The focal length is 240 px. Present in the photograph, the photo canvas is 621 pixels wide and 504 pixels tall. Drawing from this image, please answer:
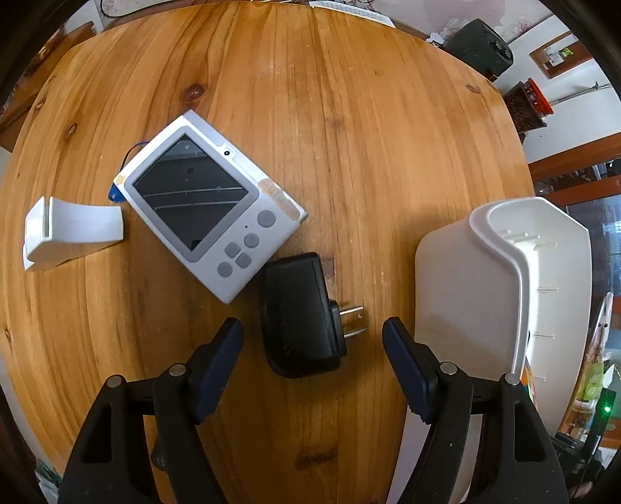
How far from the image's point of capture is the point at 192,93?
119mm

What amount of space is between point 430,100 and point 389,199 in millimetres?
130

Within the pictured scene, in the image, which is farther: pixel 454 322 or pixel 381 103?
pixel 381 103

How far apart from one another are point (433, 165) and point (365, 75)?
0.315 feet

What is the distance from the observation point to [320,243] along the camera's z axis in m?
0.134

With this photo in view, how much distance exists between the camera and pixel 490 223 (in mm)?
83

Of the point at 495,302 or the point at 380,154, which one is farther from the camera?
the point at 380,154

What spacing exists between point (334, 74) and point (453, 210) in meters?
0.144

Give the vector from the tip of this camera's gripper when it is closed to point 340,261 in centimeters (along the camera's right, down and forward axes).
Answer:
(1.7, -3.3, 0.6)

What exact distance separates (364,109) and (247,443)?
0.245 metres

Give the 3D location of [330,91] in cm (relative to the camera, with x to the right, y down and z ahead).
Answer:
(1.4, -12.4, 14.4)

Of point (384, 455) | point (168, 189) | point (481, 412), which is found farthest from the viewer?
point (384, 455)

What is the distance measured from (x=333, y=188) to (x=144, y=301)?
0.422ft

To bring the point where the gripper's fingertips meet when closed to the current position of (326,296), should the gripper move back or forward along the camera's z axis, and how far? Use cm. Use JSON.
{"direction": "back", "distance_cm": 2.1}

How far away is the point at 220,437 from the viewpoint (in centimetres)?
11.1

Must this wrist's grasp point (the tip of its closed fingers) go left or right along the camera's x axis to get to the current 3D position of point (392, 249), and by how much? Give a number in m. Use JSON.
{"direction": "right", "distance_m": 0.052}

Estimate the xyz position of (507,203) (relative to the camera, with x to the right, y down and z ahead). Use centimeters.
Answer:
(9.4, -2.7, 8.3)

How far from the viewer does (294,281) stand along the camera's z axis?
10.7 cm

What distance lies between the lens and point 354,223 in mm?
140

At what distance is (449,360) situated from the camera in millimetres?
104

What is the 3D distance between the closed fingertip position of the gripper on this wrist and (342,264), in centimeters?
3.7

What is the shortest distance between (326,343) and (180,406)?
71 mm

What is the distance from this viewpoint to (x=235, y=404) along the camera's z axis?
11.6 cm

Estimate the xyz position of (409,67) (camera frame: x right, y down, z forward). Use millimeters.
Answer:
(101, -197, 170)

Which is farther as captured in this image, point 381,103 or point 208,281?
point 381,103

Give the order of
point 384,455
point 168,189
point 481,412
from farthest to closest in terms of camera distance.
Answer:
1. point 384,455
2. point 168,189
3. point 481,412

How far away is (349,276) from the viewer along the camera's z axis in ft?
0.451
